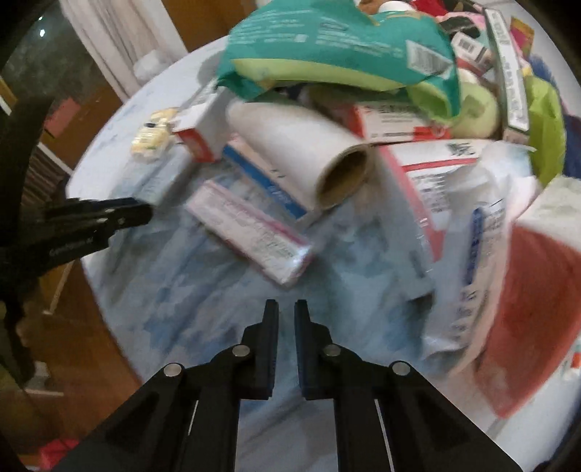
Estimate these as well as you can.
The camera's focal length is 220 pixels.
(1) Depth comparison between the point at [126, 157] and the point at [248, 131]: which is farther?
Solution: Of the point at [126, 157] and the point at [248, 131], the more distant from the viewpoint is the point at [126, 157].
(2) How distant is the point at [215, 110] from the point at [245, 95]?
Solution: From the point at [245, 95] to the point at [215, 110] it is 4.4 centimeters.
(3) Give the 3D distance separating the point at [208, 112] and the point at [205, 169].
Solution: The distance separating the point at [208, 112] and the point at [205, 169] is roughly 5.8 centimeters.
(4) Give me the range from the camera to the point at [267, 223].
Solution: In this image, the depth of the point at [267, 223] is roughly 13.3 centimeters.
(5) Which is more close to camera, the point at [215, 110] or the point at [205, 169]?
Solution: In the comparison between the point at [215, 110] and the point at [205, 169], the closer to the camera is the point at [215, 110].
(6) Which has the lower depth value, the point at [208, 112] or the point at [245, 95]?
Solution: Of the point at [208, 112] and the point at [245, 95], the one in front from the camera's view is the point at [245, 95].
